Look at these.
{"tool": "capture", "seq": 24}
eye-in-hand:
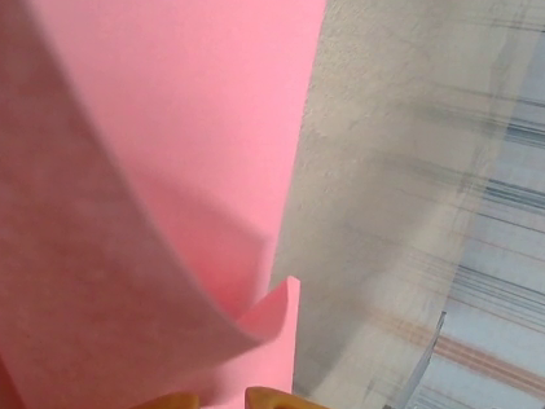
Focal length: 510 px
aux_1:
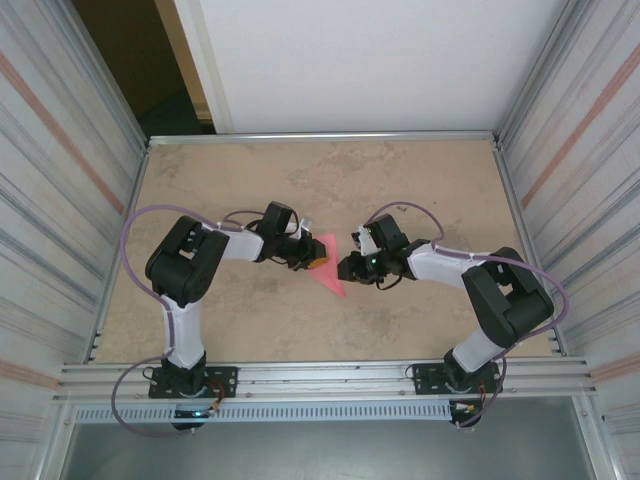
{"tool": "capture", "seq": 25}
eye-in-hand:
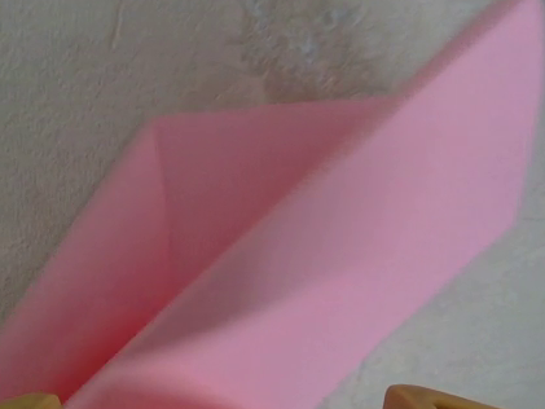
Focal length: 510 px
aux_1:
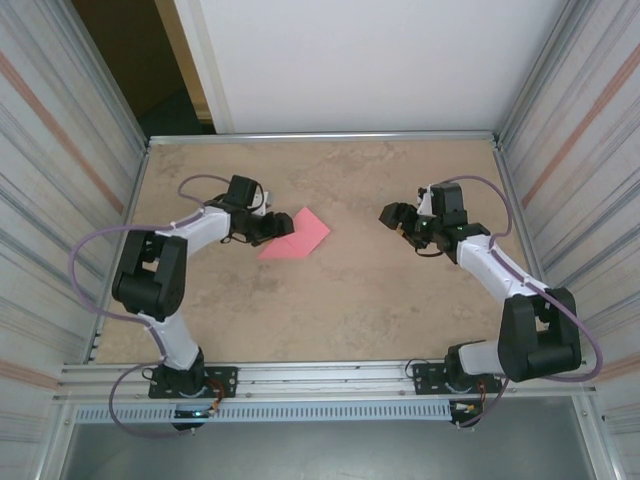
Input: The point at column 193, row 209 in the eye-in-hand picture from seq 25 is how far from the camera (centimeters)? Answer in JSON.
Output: {"result_cm": 13.4}
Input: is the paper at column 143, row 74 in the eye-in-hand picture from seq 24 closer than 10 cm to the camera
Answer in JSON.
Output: {"result": true}
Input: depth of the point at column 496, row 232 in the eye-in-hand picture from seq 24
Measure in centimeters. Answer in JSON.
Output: {"result_cm": 63.1}
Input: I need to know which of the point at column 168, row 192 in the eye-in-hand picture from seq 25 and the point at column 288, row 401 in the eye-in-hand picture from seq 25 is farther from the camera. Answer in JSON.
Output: {"result": "point at column 288, row 401 in the eye-in-hand picture from seq 25"}
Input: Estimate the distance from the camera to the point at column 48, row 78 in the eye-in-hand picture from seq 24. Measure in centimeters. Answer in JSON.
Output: {"result_cm": 5.1}
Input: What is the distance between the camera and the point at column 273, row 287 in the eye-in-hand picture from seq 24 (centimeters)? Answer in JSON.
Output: {"result_cm": 12.6}
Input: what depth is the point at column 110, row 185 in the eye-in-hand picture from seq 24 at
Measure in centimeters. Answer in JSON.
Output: {"result_cm": 6.3}
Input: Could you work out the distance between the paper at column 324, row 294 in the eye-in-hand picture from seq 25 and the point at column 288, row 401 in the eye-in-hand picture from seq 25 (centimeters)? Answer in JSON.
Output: {"result_cm": 3.7}
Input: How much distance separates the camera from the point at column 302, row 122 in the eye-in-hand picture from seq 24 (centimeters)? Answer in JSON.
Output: {"result_cm": 11.1}
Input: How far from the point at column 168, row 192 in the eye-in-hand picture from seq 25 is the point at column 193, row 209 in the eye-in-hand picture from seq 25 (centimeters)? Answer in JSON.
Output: {"result_cm": 0.9}
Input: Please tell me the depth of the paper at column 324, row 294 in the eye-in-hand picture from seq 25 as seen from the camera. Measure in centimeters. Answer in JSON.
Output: {"result_cm": 14.9}
